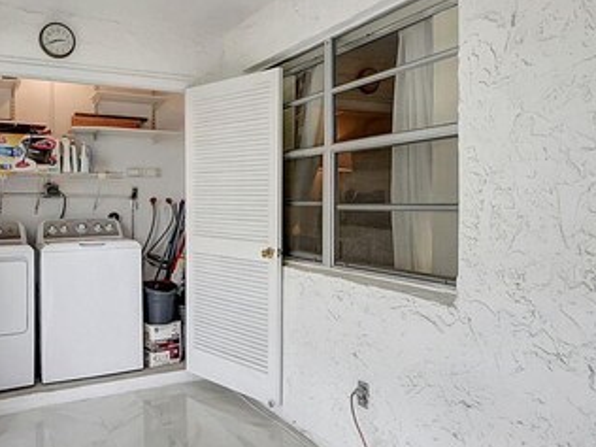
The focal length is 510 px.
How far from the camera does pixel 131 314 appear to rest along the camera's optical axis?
352 cm

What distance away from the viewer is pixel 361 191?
2537 mm

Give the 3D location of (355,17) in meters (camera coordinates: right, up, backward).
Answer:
(0.27, 0.98, -2.38)

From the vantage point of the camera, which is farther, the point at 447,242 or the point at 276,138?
the point at 276,138

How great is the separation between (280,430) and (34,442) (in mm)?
1300

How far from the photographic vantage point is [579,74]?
1489 millimetres

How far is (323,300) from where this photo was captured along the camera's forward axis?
266 cm

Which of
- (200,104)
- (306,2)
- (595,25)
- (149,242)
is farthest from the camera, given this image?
(149,242)

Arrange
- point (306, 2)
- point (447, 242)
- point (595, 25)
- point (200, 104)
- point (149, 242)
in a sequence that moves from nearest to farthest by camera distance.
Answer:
point (595, 25)
point (447, 242)
point (306, 2)
point (200, 104)
point (149, 242)

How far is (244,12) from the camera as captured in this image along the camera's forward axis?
312cm

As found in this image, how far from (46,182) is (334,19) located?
2.60 metres

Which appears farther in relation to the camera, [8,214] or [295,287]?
[8,214]

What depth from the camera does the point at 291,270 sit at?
9.51ft

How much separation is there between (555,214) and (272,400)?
6.48 ft

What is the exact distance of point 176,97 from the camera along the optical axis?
423 cm

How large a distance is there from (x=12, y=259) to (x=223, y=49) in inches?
78.9

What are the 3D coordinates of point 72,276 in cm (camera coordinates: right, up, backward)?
(-151, -34, -333)

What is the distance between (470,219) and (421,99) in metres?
0.59

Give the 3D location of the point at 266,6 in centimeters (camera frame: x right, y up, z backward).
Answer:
(-20, 135, -303)

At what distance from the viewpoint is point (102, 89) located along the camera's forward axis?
3.85 meters

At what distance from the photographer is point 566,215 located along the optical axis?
1.56m

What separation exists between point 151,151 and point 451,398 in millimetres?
3129

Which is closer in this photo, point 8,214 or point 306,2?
point 306,2
